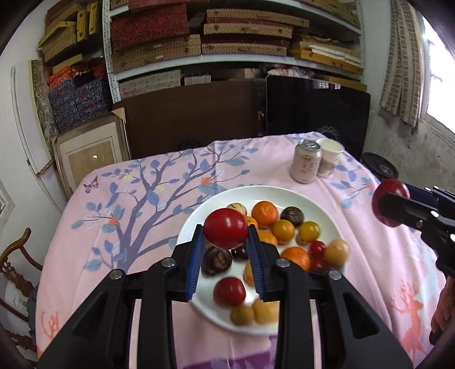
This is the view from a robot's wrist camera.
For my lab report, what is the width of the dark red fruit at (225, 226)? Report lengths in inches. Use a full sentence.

In reality, the dark red fruit at (225, 226) is 1.1 inches wide.

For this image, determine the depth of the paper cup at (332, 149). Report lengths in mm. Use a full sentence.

In this image, the depth of the paper cup at (332, 149) is roughly 347 millimetres.

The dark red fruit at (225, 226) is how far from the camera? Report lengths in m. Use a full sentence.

The dark red fruit at (225, 226) lies at roughly 0.106 metres from the camera.

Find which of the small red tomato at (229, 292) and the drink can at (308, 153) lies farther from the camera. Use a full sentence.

Checking the small red tomato at (229, 292) against the drink can at (308, 153), the farther from the camera turns out to be the drink can.

